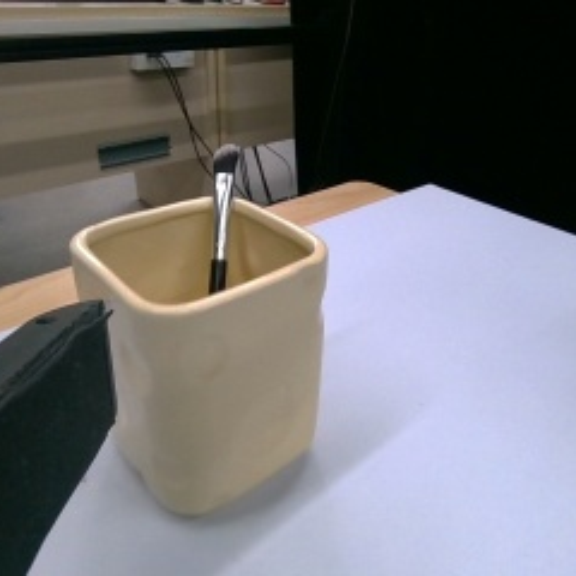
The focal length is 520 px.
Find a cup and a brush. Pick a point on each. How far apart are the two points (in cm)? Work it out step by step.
Cup: pixel (205, 361), depth ~ 17.6 cm
Brush: pixel (222, 217), depth ~ 23.5 cm
Difference across the image ~ 5.7 cm
Depth difference = 23.5 - 17.6 = 5.9 cm
Straight-line distance = sqrt(difference across the image**2 + depth difference**2) = sqrt(5.7**2 + 5.9**2) = 8.2 cm
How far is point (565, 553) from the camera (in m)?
0.213
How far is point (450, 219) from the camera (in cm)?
50.9
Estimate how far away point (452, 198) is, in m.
0.560
